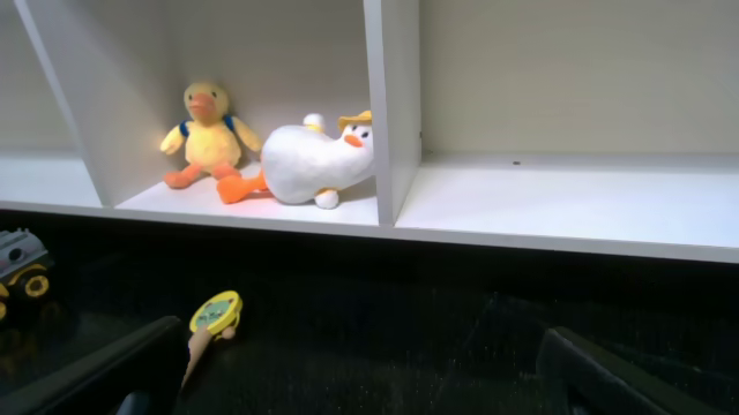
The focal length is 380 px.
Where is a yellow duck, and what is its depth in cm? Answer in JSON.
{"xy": [211, 131], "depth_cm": 45.4}
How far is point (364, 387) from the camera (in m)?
0.284
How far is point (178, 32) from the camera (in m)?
0.481
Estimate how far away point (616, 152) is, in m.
0.433
